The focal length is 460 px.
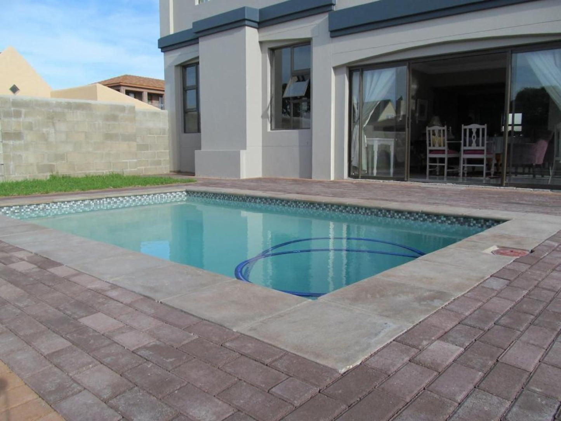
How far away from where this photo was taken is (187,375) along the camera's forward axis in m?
1.78

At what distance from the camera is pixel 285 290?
382 cm

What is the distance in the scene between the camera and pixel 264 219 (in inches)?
267

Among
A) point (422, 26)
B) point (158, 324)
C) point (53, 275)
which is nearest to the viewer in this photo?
point (158, 324)

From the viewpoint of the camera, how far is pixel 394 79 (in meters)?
9.47

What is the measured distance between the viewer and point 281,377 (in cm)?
176

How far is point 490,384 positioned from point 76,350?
1683 millimetres

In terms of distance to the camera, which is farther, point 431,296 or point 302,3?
point 302,3

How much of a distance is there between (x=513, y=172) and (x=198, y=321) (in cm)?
746

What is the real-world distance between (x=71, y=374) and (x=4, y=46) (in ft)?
73.7

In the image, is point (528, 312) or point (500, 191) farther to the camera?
point (500, 191)

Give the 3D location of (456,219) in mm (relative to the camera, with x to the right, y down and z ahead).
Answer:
(2084, 104, 5488)

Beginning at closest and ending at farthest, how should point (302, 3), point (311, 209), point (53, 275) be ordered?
1. point (53, 275)
2. point (311, 209)
3. point (302, 3)

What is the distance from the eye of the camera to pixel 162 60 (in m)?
14.5

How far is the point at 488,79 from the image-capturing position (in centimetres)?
1333

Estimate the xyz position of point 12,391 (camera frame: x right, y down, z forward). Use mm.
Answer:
(-978, 661, 1690)

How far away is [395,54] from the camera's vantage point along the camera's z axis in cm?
926

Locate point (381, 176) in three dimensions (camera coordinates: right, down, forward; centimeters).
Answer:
(217, -73, 992)

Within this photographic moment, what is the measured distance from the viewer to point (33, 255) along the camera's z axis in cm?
370

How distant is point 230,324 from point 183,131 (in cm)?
1234

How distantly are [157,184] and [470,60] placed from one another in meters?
7.76

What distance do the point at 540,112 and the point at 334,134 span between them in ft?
13.2

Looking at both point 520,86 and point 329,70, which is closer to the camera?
point 520,86
